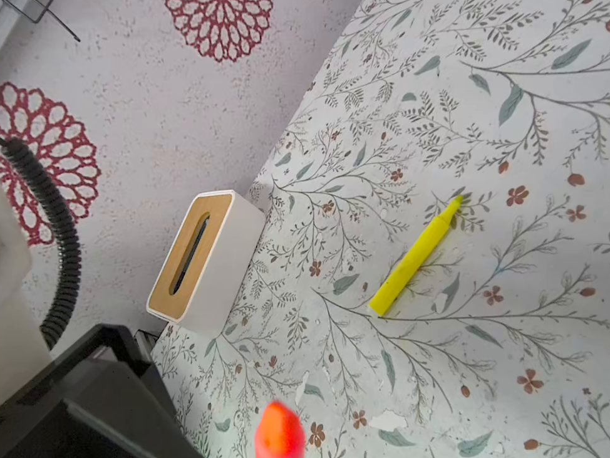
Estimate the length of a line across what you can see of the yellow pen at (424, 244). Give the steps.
Actual size ≈ 11.7 cm
Edge pixels: (375, 311), (460, 197)
Size in pixels = √((460 - 375)² + (311 - 197)²) = 142 px
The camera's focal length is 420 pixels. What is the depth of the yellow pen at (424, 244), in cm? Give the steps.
Distance = focal length × actual size / size in pixels = 420 × 11.7 / 142 = 34.6 cm
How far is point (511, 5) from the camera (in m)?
0.42
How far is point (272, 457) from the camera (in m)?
0.07
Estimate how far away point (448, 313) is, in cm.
33.0
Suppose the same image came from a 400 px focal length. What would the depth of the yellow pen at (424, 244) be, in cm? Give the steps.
Distance = focal length × actual size / size in pixels = 400 × 11.7 / 142 = 33.0 cm
